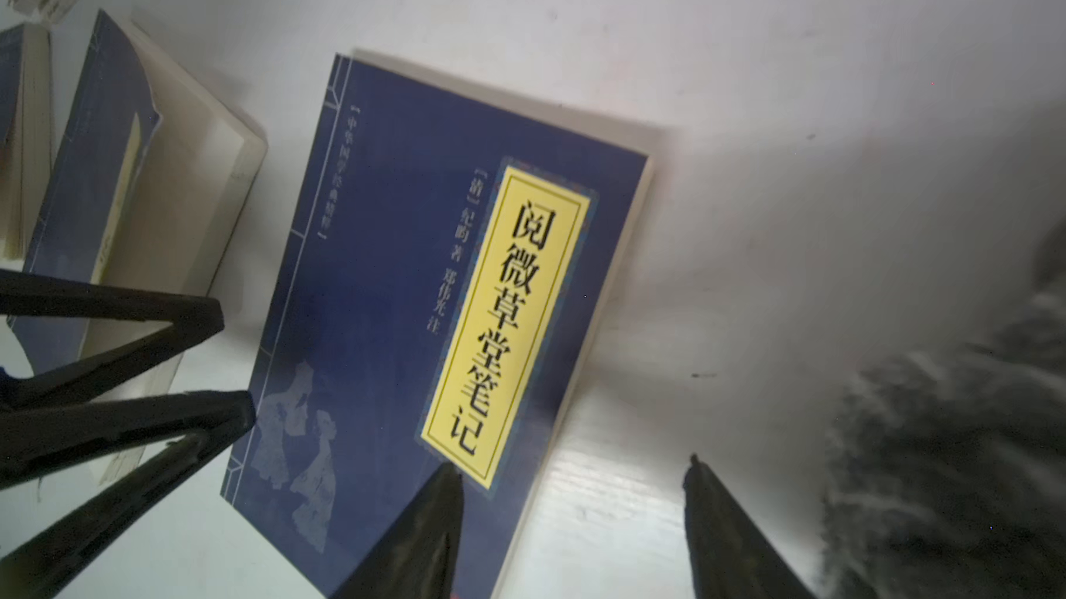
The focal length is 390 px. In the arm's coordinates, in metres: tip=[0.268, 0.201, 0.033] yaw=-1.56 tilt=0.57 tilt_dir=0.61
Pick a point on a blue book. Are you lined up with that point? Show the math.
Blue book: pixel (463, 217)
Going straight down, the gripper lands at: (595, 435)
Offset right in the picture ≈ -0.045 m
Offset up in the picture ≈ 0.063 m
Picture right, in the arm's axes = (cos(yaw), sin(yaw)) = (cos(-1.56), sin(-1.56)) = (0.011, -1.000)
Picture up, in the arm's axes = (-sin(yaw), cos(yaw)) = (1.000, 0.011)
Move = offset right × picture right + offset up × picture up = -0.045 × (0.011, -1.000) + 0.063 × (1.000, 0.011) = (0.063, 0.046) m
New position = tip + move = (0.268, 0.201) + (0.063, 0.046) = (0.331, 0.247) m
Length of the move = √(0.063² + 0.046²) = 0.078 m
Lined up (within 0.02 m)? 0.078 ≥ 0.02, so no
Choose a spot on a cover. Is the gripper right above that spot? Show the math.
Cover: pixel (115, 117)
Going straight down, the gripper lands at: (595, 435)
Offset right in the picture ≈ -0.222 m
Offset up in the picture ≈ 0.109 m
Picture right, in the arm's axes = (cos(yaw), sin(yaw)) = (cos(-1.56), sin(-1.56)) = (0.011, -1.000)
Picture up, in the arm's axes = (-sin(yaw), cos(yaw)) = (1.000, 0.011)
Move = offset right × picture right + offset up × picture up = -0.222 × (0.011, -1.000) + 0.109 × (1.000, 0.011) = (0.107, 0.223) m
New position = tip + move = (0.268, 0.201) + (0.107, 0.223) = (0.375, 0.424) m
Length of the move = √(0.107² + 0.223²) = 0.247 m
Lined up (within 0.02 m)? 0.247 ≥ 0.02, so no
